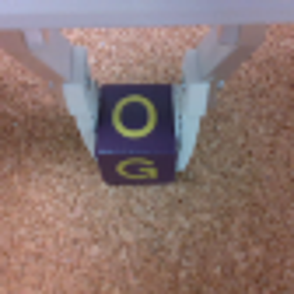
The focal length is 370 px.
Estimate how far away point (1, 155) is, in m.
0.195
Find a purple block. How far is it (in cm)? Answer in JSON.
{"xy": [134, 145], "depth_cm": 16.1}
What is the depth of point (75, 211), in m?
0.179
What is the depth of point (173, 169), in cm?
17.7
